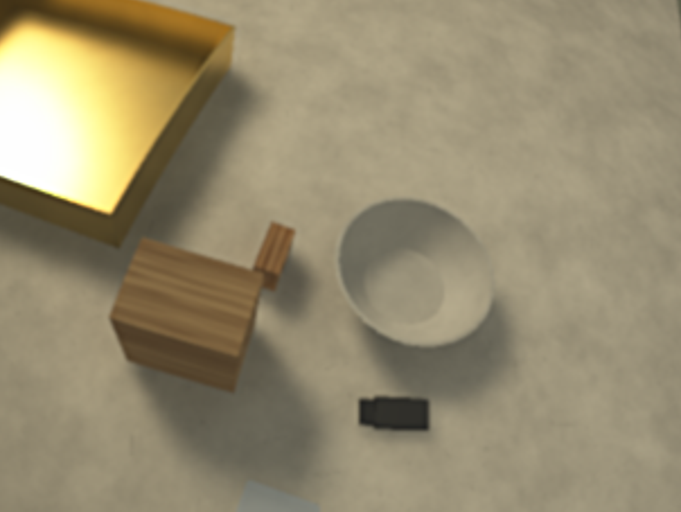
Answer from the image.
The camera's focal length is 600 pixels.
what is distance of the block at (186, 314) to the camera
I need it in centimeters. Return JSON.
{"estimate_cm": 34.6}
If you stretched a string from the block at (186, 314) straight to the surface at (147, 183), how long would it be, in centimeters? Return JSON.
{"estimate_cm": 15.7}
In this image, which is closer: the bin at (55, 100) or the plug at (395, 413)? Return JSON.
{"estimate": "plug"}
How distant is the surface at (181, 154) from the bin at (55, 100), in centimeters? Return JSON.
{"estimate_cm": 13.8}
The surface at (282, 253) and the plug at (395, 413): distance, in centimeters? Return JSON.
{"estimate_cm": 14.2}
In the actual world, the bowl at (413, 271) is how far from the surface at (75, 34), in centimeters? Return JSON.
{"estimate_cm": 40.8}
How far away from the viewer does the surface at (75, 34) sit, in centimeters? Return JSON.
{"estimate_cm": 54.0}
